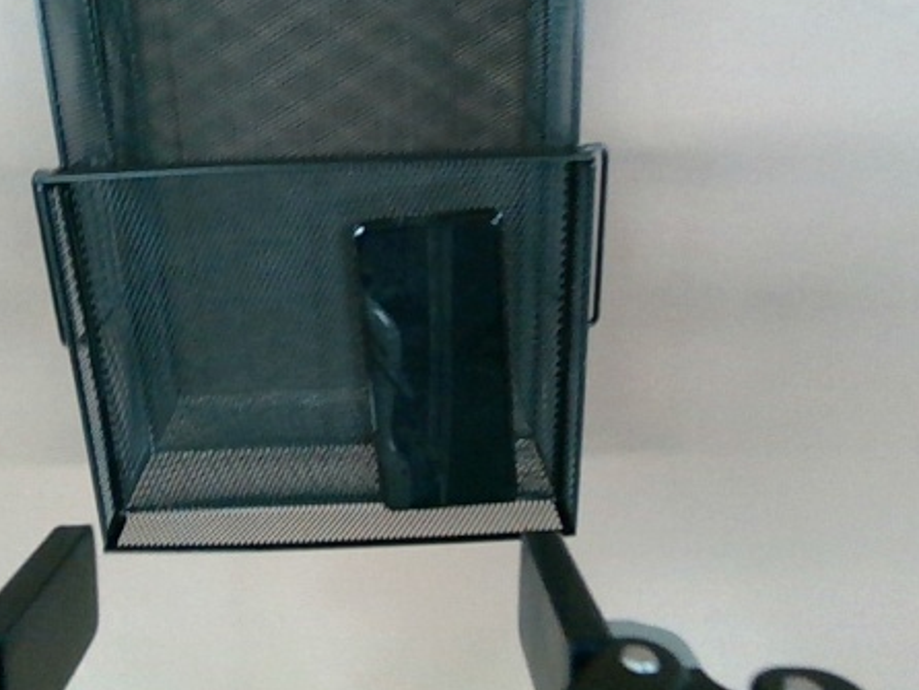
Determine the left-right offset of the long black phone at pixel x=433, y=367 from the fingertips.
To line the gripper up with the long black phone at pixel x=433, y=367, it needs to move 45 mm to the right.

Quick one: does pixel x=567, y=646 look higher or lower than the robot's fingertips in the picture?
In the picture, pixel x=567, y=646 appears lower than the robot's fingertips.

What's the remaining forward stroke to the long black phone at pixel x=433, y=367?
The long black phone at pixel x=433, y=367 lies ahead of the gripper tips, along the gripper axis, by 229 mm.

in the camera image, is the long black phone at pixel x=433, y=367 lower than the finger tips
No.

